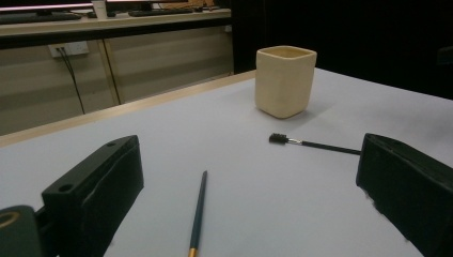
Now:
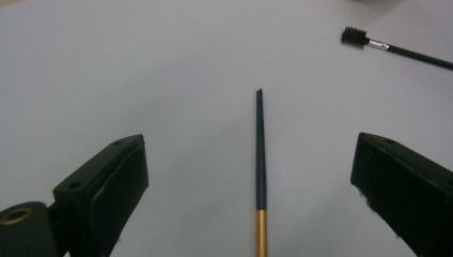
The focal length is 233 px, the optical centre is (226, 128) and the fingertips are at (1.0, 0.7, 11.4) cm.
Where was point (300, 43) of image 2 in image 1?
[239, 144]
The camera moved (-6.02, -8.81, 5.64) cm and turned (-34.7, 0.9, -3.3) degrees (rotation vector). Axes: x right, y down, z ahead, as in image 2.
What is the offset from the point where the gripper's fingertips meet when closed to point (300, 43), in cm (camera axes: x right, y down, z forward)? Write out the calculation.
Same point in image 1: (239, 144)
Lens distortion: small
With the camera's turn undone = (239, 144) rotated by (34.7, -0.9, 3.3) degrees = (241, -10)
Shift in x = 241 − 300 = -59 px
Pixels from centre = 241 − 226 = 15 px
Depth = (focal length × move right − pixels from centre × move ahead) / shift = (233 × (-6.02) − 15 × 5.64) / (-59) = (-1402.66 − 84.6) / (-59) = -1487.26 / (-59) = 25.2 cm
Right of the camera = (x − centre x) × depth / focal length = (300 − 226) × 25.2 / 233 = 8.0 cm
Down from the camera = (y − centre y) × depth / focal length = (43 − 128) × 25.2 / 233 = -9.2 cm
Offset = (right, down, depth) − fingertips = (8.0, -9.2, 25.2) − (1.0, 0.7, 11.4) = (7.0, -9.9, 13.8) cm
If I closed now, would that point be between the fingertips? no
